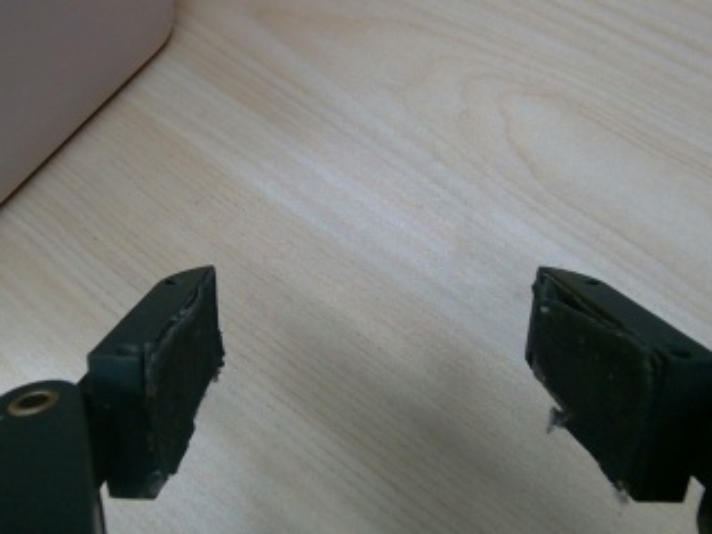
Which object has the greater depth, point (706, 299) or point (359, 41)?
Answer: point (359, 41)
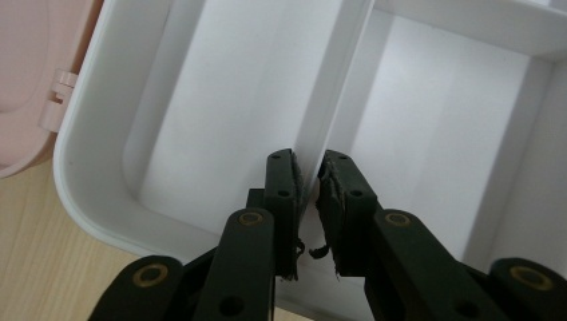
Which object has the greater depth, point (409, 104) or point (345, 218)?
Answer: point (409, 104)
